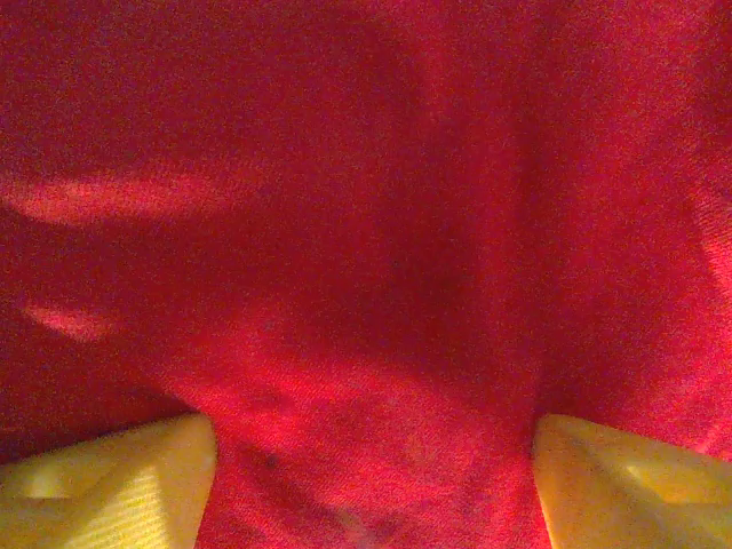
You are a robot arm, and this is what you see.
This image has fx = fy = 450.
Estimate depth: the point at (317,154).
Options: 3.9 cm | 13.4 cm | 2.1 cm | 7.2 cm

7.2 cm

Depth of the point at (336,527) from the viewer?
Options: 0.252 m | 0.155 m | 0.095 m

0.095 m

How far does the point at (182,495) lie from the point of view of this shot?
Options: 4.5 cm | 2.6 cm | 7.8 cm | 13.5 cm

7.8 cm

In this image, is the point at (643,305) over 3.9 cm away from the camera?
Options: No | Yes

Yes

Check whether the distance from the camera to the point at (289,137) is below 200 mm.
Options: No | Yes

Yes

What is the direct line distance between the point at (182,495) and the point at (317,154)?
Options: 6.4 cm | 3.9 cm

6.4 cm

